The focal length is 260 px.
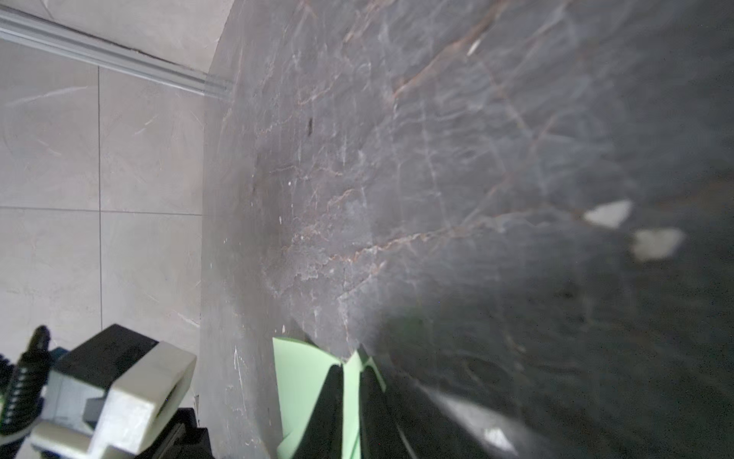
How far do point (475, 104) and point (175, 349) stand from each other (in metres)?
0.17

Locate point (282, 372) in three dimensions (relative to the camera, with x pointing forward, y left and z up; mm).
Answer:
(169, 45, -88)

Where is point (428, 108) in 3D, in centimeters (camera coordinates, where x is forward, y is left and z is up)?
(7.9, -2.4, 3.5)

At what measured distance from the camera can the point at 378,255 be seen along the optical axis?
0.10 metres

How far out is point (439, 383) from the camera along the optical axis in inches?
2.98

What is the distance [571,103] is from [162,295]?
74.8 centimetres

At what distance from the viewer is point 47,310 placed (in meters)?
0.49

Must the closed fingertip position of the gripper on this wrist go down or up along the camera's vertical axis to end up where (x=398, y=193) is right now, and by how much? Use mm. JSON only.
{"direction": "up", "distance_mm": 62}

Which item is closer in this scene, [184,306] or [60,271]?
[60,271]

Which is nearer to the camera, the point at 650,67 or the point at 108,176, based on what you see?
the point at 650,67

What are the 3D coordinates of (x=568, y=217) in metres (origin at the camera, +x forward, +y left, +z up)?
(0.052, -0.044, 0.002)

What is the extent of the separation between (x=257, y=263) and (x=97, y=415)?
0.417 feet

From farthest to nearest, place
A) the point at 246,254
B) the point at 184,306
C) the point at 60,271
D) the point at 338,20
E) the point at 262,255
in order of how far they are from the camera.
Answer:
the point at 184,306 → the point at 60,271 → the point at 246,254 → the point at 262,255 → the point at 338,20

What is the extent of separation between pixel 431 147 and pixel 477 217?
0.99 inches

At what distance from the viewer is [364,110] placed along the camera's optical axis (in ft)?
0.34

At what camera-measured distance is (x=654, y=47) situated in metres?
0.04

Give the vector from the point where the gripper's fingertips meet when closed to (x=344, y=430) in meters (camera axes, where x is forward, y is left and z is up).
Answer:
(0.017, 0.002, -0.031)

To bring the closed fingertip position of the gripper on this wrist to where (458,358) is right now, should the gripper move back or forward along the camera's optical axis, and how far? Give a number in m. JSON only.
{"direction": "back", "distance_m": 0.023}

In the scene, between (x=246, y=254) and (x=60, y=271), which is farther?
(x=60, y=271)

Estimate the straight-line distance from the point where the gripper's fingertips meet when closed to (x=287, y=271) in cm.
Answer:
8.8

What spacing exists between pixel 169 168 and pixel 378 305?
65.9cm

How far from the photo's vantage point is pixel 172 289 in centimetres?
60.9

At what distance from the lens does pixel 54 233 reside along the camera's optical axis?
48.8 centimetres

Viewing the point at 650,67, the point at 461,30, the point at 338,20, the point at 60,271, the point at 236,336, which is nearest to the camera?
the point at 650,67

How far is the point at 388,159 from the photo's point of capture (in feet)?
0.30

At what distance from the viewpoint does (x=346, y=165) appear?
115mm
